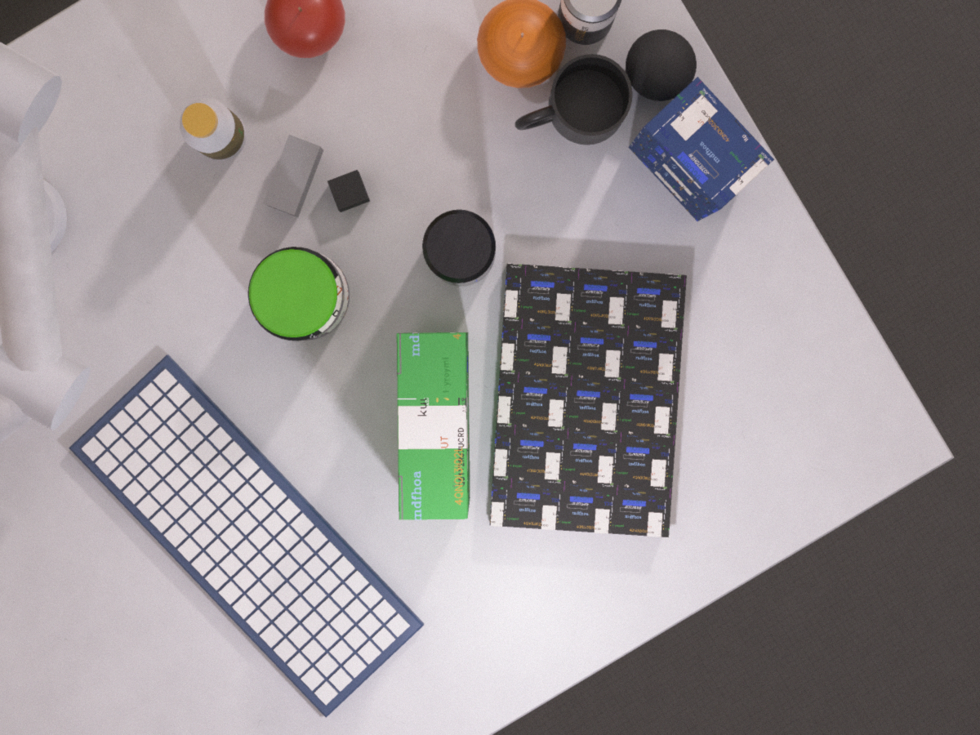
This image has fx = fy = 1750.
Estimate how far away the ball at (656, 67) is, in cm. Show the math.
Real size: about 6.5 cm
Edge pixels: (635, 89), (685, 39)
Size in pixels = sqrt((685 - 635)^2 + (89 - 39)^2) = 71 px
Depth = focal length * real size / size in pixels = 1750 * 6.5 / 71 = 160.2 cm
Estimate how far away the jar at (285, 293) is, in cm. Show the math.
Real size: about 9.4 cm
Edge pixels: (248, 293), (349, 293)
Size in pixels = 349 - 248 = 101 px
Depth = focal length * real size / size in pixels = 1750 * 9.4 / 101 = 162.9 cm
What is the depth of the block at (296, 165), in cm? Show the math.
Real size: about 6.9 cm
Edge pixels: (280, 210), (306, 141)
Size in pixels = sqrt((306 - 280)^2 + (210 - 141)^2) = 74 px
Depth = focal length * real size / size in pixels = 1750 * 6.9 / 74 = 163.2 cm
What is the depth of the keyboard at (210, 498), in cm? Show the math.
Real size: about 35.7 cm
Edge pixels: (118, 401), (375, 671)
Size in pixels = sqrt((375 - 118)^2 + (671 - 401)^2) = 373 px
Depth = focal length * real size / size in pixels = 1750 * 35.7 / 373 = 167.5 cm
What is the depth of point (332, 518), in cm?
169.2
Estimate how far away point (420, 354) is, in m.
1.50
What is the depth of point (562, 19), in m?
1.63
